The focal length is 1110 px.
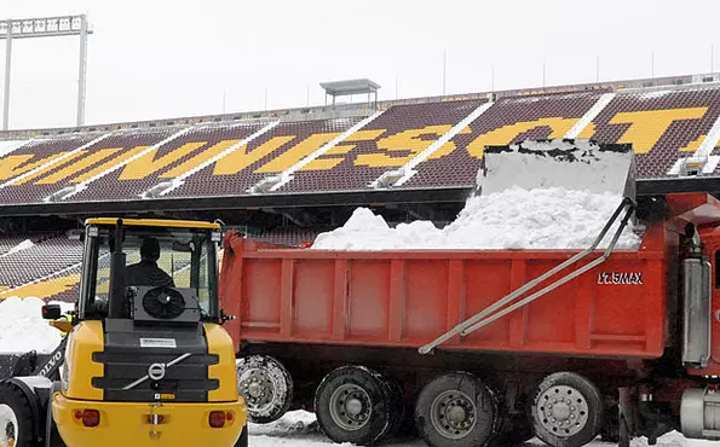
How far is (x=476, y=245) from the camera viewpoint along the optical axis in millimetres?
13133

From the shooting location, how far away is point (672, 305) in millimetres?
11798

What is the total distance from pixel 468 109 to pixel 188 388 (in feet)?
122

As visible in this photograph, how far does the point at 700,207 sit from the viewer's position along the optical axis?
39.0 feet

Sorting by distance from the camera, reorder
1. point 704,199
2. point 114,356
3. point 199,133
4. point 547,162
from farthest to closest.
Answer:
point 199,133 > point 547,162 > point 704,199 > point 114,356

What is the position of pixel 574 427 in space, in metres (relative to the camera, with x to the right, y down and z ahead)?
(2.31, 2.20, 11.93)

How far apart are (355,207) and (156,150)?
588 inches

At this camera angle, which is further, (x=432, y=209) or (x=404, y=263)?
(x=432, y=209)

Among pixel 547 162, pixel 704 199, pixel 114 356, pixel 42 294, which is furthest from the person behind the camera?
pixel 42 294

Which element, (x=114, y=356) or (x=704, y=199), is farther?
(x=704, y=199)

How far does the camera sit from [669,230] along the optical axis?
11.8 m

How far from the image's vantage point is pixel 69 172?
48.2 metres

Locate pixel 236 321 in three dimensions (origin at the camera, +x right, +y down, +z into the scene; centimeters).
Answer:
(-158, 126, 1427)

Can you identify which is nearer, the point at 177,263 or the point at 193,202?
the point at 177,263

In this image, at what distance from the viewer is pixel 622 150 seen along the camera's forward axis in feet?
45.3

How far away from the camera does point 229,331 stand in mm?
14078

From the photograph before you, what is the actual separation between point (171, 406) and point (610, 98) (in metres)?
35.6

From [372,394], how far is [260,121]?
3759 cm

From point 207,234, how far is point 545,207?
537 centimetres

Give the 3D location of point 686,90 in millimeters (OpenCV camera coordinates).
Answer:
(12238, -5006, 40880)

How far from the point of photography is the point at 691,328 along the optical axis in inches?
457

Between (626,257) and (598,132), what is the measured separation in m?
26.8

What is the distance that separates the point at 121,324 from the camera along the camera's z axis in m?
8.84
